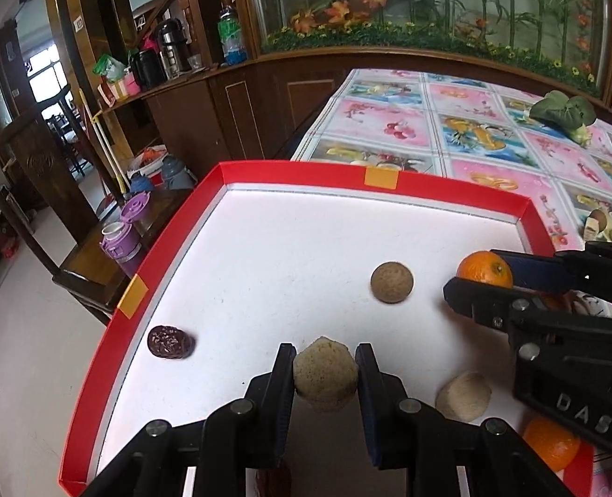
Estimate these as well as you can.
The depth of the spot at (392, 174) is 20.1 cm.
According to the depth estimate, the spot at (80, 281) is 62.3 cm from the camera.
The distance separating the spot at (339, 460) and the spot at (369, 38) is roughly 138.9 cm.
